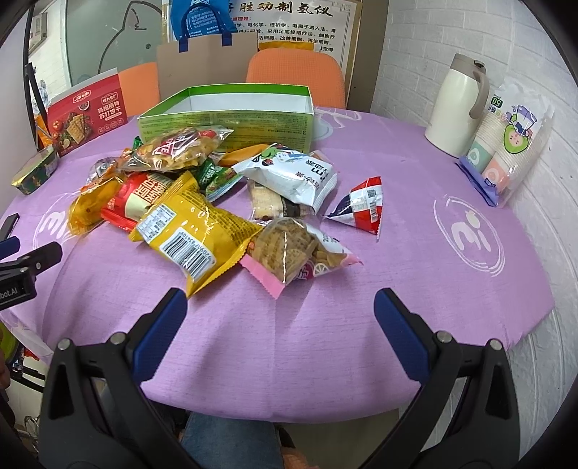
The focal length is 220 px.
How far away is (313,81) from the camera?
0.655 m

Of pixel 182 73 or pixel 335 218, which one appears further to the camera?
pixel 182 73

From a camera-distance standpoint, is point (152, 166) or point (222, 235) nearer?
point (222, 235)

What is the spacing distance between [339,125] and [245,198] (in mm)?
296

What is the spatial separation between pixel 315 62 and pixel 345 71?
0.381m

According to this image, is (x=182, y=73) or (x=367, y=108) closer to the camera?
(x=182, y=73)

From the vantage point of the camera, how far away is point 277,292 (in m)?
0.129

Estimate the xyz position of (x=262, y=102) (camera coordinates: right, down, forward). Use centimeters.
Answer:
(-3.7, -27.3, 43.4)

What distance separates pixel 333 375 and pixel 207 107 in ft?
1.766

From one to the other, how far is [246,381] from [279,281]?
0.076 meters

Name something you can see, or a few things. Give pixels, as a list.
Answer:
- open green box [224,123]

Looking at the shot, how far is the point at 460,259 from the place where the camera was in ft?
0.643

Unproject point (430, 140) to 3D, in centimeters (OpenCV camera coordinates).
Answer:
(37.2, -21.3, 42.2)

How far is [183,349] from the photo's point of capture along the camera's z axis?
13.4 centimetres

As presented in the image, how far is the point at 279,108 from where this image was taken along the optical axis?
44.1cm

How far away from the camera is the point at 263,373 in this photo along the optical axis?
0.128m

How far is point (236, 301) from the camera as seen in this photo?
165 millimetres

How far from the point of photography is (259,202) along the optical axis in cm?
22.0
